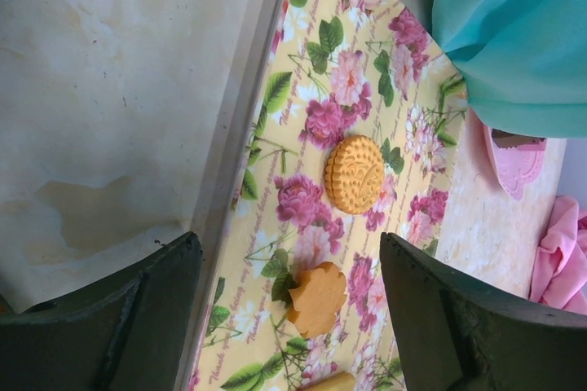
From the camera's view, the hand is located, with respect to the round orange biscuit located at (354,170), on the left.
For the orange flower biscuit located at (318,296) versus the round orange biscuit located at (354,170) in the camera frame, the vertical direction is down.
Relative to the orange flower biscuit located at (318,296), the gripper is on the left.
